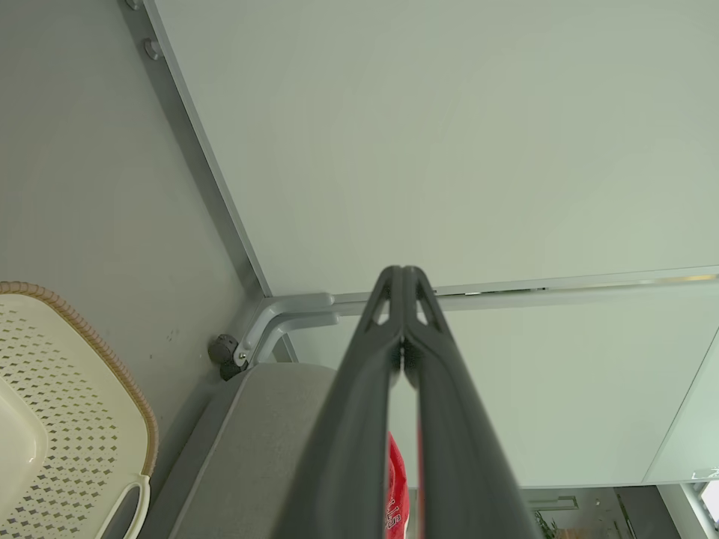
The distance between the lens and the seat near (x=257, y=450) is 62.7 cm.
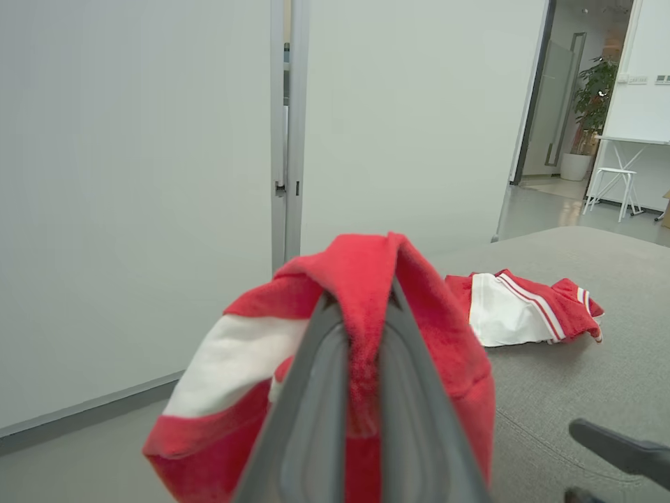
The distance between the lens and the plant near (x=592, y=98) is 398.7 cm.
